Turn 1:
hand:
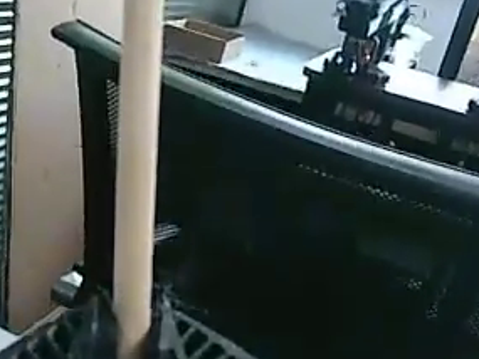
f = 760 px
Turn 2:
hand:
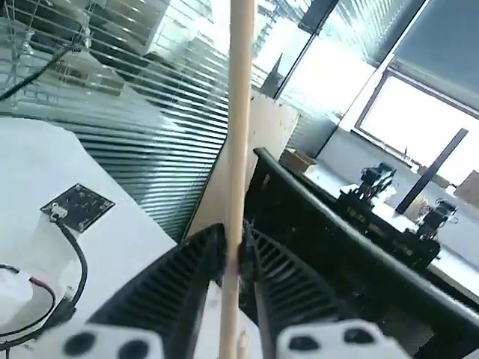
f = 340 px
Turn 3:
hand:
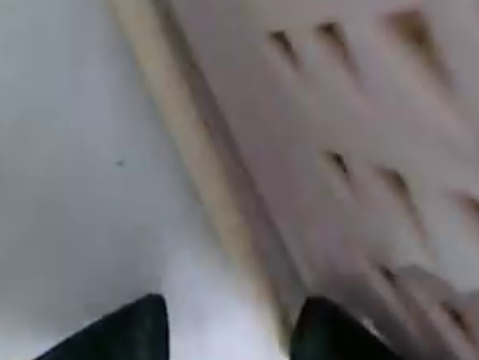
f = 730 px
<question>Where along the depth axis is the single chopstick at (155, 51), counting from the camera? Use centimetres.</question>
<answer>It's roughly 13 centimetres from the lens.</answer>
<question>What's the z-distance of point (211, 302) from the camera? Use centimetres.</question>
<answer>Estimated at 14 centimetres.</answer>
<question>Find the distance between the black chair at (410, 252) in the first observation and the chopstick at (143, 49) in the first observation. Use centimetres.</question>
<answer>Roughly 43 centimetres in a straight line.</answer>
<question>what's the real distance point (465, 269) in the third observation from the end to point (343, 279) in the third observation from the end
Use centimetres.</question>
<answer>Just about 9 centimetres.</answer>
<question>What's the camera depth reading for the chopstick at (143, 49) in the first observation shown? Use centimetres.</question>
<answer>12 centimetres or so.</answer>
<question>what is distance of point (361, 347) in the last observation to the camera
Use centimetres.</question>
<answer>12 centimetres or so.</answer>
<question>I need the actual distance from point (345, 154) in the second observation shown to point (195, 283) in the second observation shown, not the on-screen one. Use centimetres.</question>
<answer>It's about 173 centimetres.</answer>
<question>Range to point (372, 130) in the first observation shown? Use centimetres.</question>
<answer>111 centimetres, roughly.</answer>
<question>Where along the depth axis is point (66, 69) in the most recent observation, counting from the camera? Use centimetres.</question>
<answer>Estimated at 13 centimetres.</answer>
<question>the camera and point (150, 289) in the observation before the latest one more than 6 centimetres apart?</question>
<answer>yes</answer>
